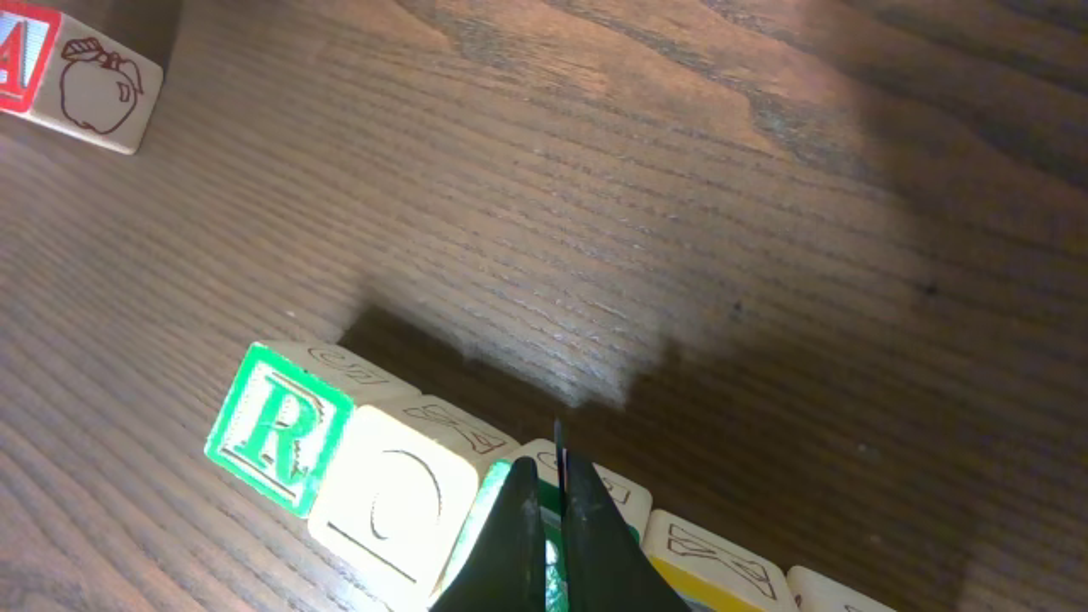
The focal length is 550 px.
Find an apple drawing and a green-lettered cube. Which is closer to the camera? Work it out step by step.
Apple drawing: pixel (99, 77), depth ≈ 15.8 cm
Green-lettered cube: pixel (303, 383), depth ≈ 11.6 cm
Compare the depths: 11.6 < 15.8
Closer: green-lettered cube
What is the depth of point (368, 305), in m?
0.15
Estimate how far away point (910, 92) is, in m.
0.12
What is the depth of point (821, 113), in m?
0.12
